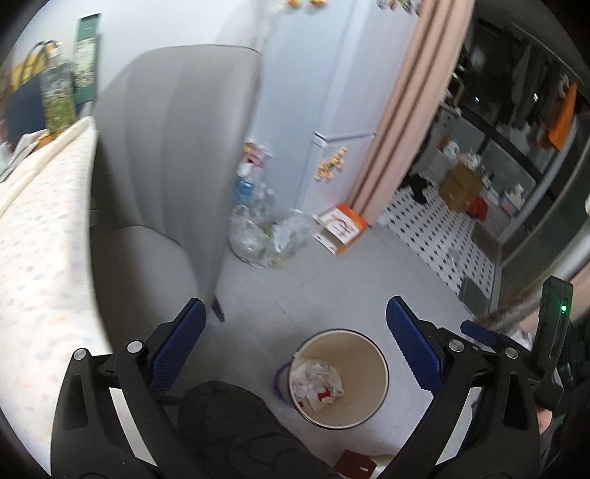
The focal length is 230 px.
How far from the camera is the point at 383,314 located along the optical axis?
1.013 metres

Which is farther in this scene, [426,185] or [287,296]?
[426,185]

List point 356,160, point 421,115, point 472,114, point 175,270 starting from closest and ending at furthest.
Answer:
1. point 175,270
2. point 421,115
3. point 356,160
4. point 472,114

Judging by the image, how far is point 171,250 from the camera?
0.504 meters

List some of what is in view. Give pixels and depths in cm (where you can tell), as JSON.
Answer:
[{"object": "waste bin", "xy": [372, 372], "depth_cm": 47.1}, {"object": "grey tiled floor", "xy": [332, 280], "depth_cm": 109.4}, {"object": "pale patterned cloth", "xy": [41, 240]}]

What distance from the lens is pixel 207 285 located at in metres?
0.431

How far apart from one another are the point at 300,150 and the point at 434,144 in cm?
187.2

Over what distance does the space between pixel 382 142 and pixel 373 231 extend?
1.940 ft

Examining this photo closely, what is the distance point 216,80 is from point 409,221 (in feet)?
5.490

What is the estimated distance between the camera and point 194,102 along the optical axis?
328mm

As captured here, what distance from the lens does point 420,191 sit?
1.995 meters

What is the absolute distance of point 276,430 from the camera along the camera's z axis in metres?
0.246

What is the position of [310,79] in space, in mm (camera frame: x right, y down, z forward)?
(59, -585, 695)

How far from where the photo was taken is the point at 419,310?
1.067m

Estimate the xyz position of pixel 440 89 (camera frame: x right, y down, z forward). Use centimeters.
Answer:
(67.7, -68.0, 72.1)

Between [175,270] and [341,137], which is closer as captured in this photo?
[175,270]

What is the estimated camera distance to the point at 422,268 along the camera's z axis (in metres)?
1.292

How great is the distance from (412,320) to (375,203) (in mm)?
1252
